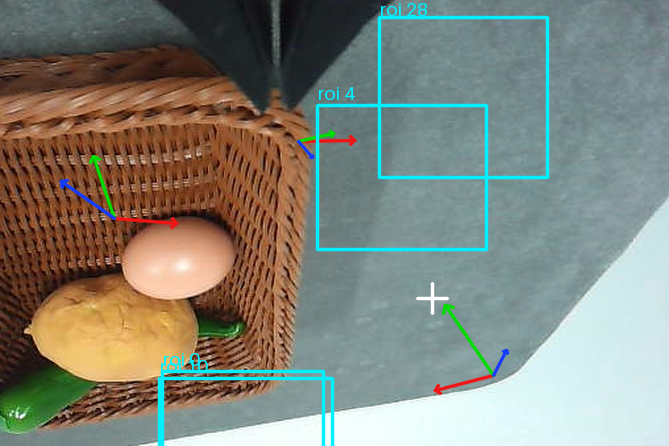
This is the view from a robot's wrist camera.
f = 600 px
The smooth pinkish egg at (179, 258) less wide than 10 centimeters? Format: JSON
{"answer": true}
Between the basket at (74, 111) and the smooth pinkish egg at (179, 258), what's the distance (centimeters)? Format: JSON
{"answer_cm": 12.4}
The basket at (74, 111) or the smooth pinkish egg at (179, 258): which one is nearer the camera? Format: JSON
{"answer": "basket"}
